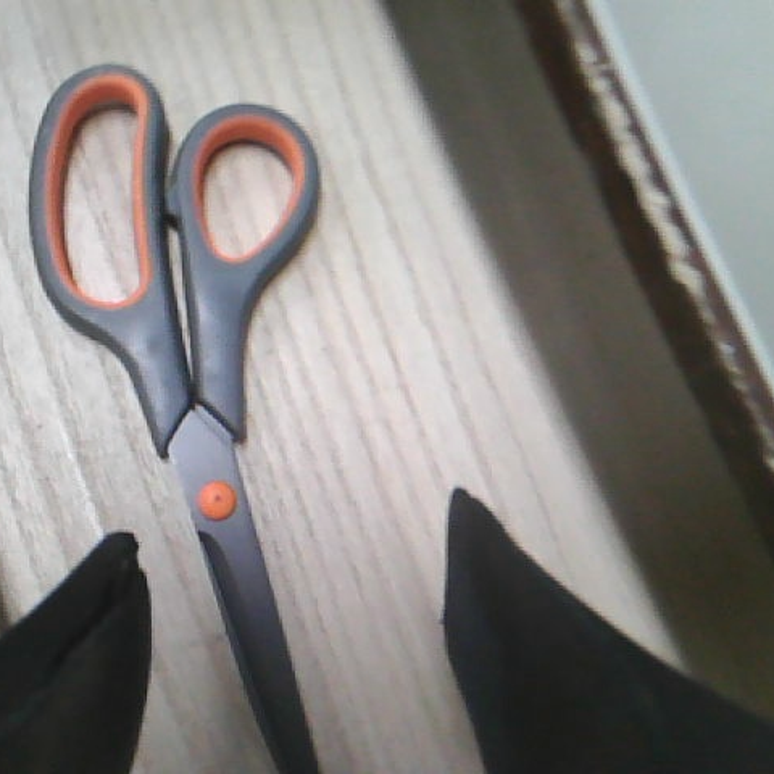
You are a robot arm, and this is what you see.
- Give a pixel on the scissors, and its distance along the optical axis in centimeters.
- x=216, y=352, 20.2 cm
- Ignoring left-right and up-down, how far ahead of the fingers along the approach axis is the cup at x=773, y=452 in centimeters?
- not visible
